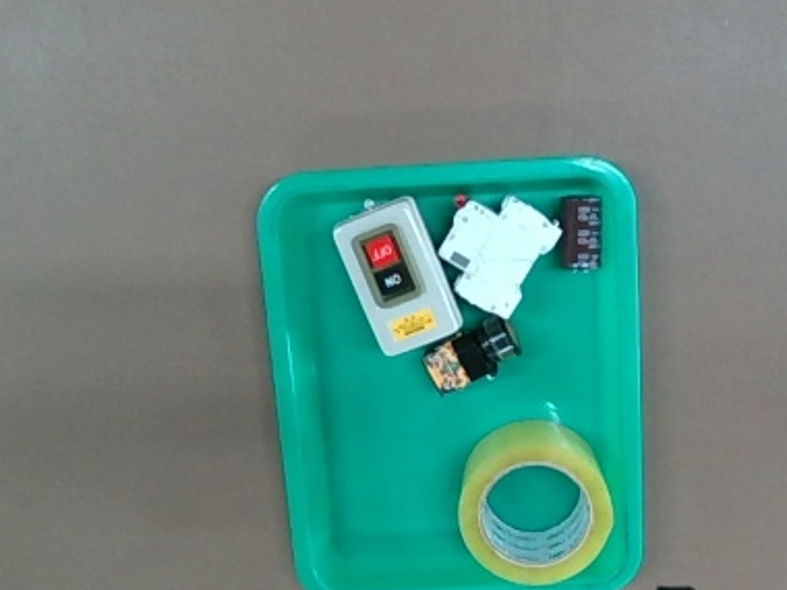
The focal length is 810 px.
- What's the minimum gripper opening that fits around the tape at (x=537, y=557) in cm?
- Somewhere near 10.8cm.
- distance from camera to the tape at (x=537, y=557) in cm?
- Somewhere near 59.4cm.
